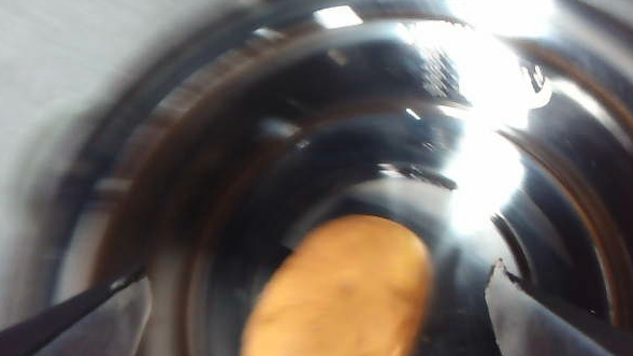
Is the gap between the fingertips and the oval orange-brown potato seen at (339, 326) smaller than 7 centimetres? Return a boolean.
true
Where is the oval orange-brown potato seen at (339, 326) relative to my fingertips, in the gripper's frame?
0.7 centimetres to the right, then 3.3 centimetres down, then 2.2 centimetres forward
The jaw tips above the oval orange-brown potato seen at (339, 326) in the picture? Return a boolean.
true
